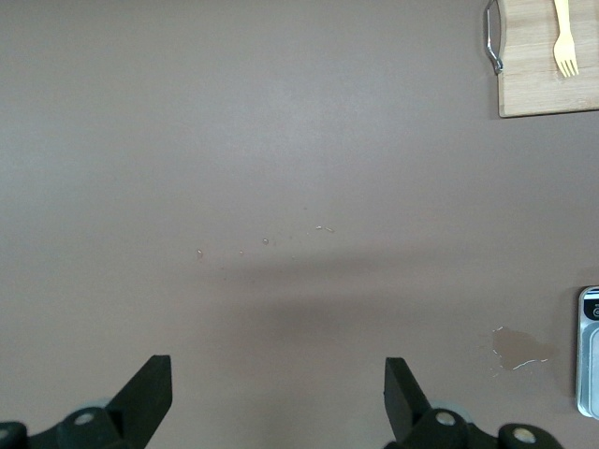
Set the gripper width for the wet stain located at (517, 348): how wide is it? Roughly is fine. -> 6 centimetres
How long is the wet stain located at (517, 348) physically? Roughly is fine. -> 9 centimetres
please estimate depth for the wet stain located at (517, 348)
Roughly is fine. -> 56 centimetres
